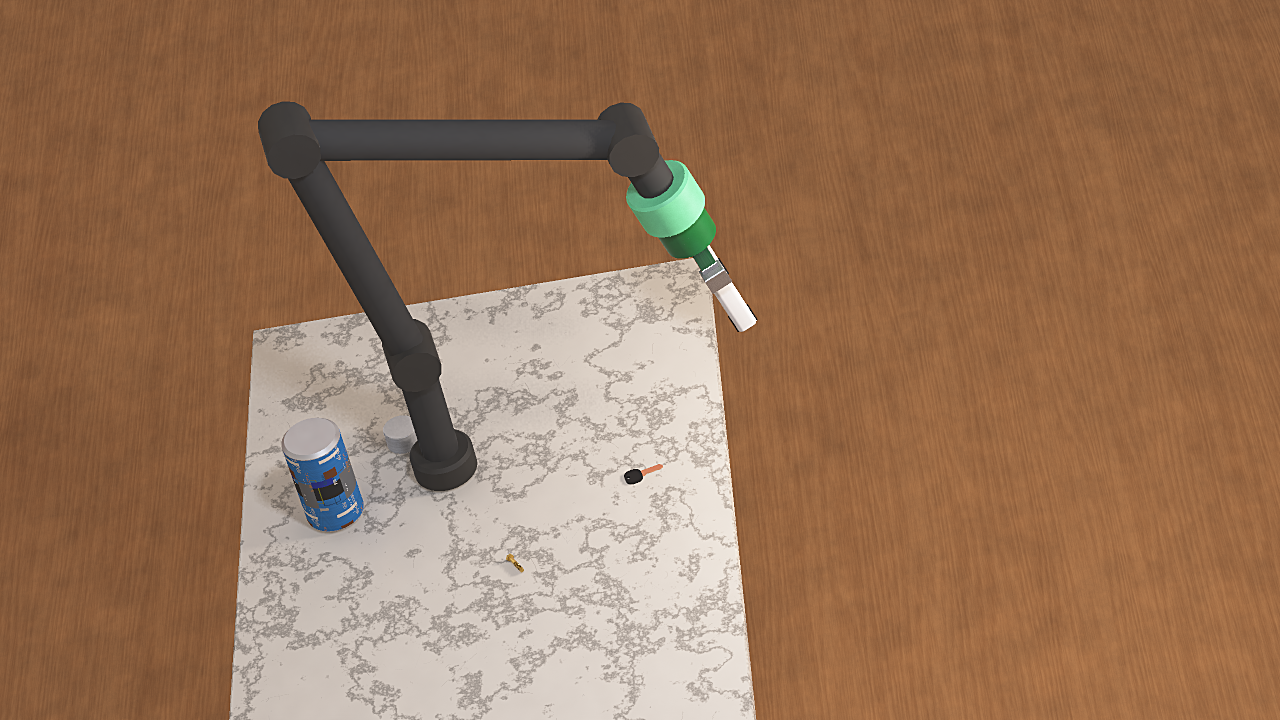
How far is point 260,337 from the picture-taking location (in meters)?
3.72

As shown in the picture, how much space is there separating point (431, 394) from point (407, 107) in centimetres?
194.1

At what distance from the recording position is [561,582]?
3.34 m

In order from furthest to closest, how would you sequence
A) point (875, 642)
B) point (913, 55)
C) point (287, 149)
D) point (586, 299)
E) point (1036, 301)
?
point (913, 55) → point (1036, 301) → point (875, 642) → point (586, 299) → point (287, 149)

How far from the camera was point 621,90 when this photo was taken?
5200 mm

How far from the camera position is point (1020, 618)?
13.764ft

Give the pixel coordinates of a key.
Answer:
(638, 474)

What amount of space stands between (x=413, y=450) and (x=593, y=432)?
20.4cm

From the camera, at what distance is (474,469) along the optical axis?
3.48 meters

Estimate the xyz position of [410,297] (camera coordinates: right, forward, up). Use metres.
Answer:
(-0.364, 4.904, 0.099)

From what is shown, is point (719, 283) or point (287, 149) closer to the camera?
point (287, 149)

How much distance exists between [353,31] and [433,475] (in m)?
2.15

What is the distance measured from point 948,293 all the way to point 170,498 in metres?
1.22

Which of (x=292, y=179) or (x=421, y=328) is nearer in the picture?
(x=292, y=179)

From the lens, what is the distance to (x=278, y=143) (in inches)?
122.59

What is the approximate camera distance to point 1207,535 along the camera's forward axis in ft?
13.93

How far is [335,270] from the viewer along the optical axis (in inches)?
196.26

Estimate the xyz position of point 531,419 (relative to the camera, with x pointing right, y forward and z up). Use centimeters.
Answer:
(-12.4, 353.2, -6.8)

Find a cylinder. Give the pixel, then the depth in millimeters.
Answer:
(399, 434), 3515 millimeters
